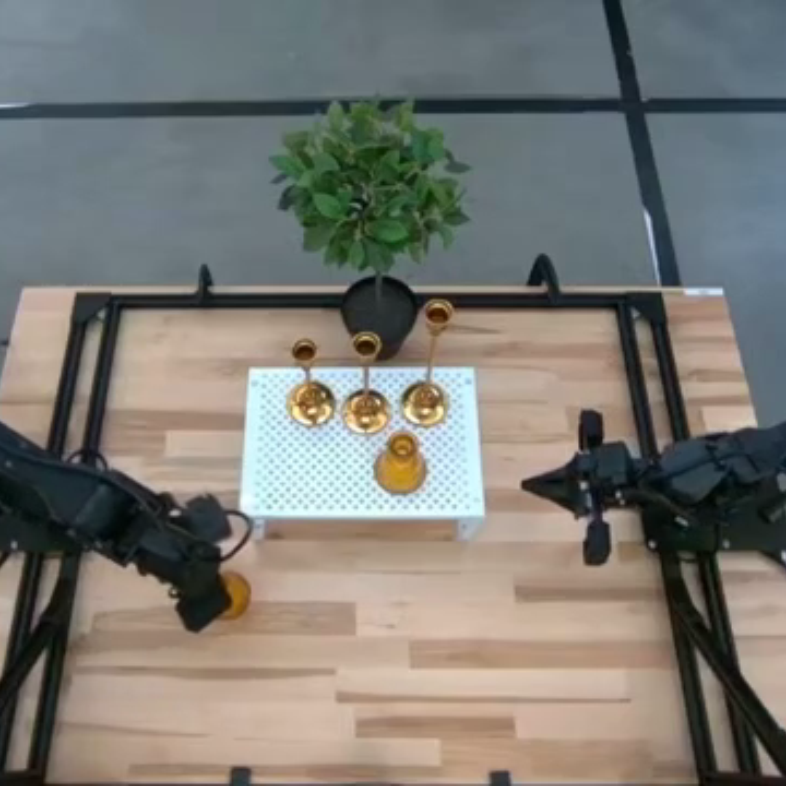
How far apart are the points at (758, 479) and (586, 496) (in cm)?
19.1
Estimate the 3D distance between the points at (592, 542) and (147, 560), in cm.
49.1
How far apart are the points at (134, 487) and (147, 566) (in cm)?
8.4
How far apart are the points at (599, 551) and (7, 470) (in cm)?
64.2
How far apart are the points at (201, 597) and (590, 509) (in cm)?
46.8
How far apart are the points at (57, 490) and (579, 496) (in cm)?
58.1
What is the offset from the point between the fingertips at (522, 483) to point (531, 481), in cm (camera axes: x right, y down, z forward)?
0.9, -0.4, -0.8
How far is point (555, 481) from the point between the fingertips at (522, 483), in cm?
4.1
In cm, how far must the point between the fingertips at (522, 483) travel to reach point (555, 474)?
4.2
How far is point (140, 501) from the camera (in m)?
0.724
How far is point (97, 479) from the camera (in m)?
0.705
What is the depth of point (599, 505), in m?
0.844
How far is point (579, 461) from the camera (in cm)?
86.1
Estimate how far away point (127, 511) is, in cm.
71.7
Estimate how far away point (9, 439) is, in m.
0.697
